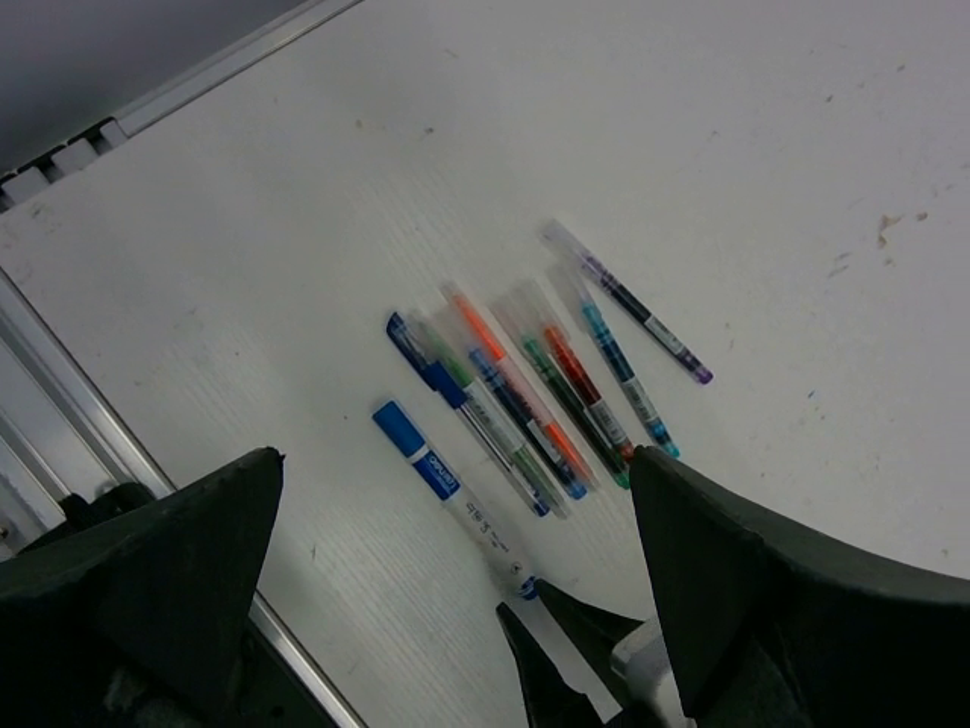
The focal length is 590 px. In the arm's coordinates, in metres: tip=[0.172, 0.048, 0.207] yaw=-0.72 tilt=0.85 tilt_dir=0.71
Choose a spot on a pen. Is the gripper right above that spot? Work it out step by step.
Pen: pixel (432, 372)
Where the gripper would land: (419, 410)
Offset right in the image ≈ 0.007 m
Offset up in the image ≈ 0.022 m
Image right, in the arm's axes = (cos(yaw), sin(yaw)) = (cos(-0.72), sin(-0.72)) = (0.752, -0.659)
Image up, in the arm's axes = (-sin(yaw), cos(yaw)) = (0.659, 0.752)
Move = offset right · image right + offset up · image up = 0.007 · (0.752, -0.659) + 0.022 · (0.659, 0.752) = (0.020, 0.012) m
New position = tip + move = (0.172, 0.048) + (0.020, 0.012) = (0.192, 0.060) m
Length of the move = √(0.020² + 0.012²) = 0.023 m
Lined up (within 0.02 m)? 0.023 ≥ 0.02, so no
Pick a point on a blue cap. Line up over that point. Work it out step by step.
Blue cap: pixel (391, 420)
Where the gripper would land: (419, 410)
Offset right in the image ≈ -0.016 m
Offset up in the image ≈ -0.006 m
Image right, in the arm's axes = (cos(yaw), sin(yaw)) = (cos(-0.72), sin(-0.72)) = (0.752, -0.659)
Image up, in the arm's axes = (-sin(yaw), cos(yaw)) = (0.659, 0.752)
Move = offset right · image right + offset up · image up = -0.016 · (0.752, -0.659) + (-0.006) · (0.659, 0.752) = (-0.016, 0.006) m
New position = tip + move = (0.172, 0.048) + (-0.016, 0.006) = (0.156, 0.054) m
Length of the move = √((-0.016)² + 0.006²) = 0.017 m
Lined up before the move (within 0.02 m)? 0.017 < 0.02, so yes
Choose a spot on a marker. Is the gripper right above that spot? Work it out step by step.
Marker: pixel (503, 554)
Where the gripper would land: (419, 410)
Offset right in the image ≈ 0.052 m
Offset up in the image ≈ -0.088 m
Image right, in the arm's axes = (cos(yaw), sin(yaw)) = (cos(-0.72), sin(-0.72)) = (0.752, -0.659)
Image up, in the arm's axes = (-sin(yaw), cos(yaw)) = (0.659, 0.752)
Move = offset right · image right + offset up · image up = 0.052 · (0.752, -0.659) + (-0.088) · (0.659, 0.752) = (-0.019, -0.100) m
New position = tip + move = (0.172, 0.048) + (-0.019, -0.100) = (0.153, -0.052) m
Length of the move = √((-0.019)² + (-0.100)²) = 0.102 m
Lined up (within 0.02 m)? 0.102 ≥ 0.02, so no
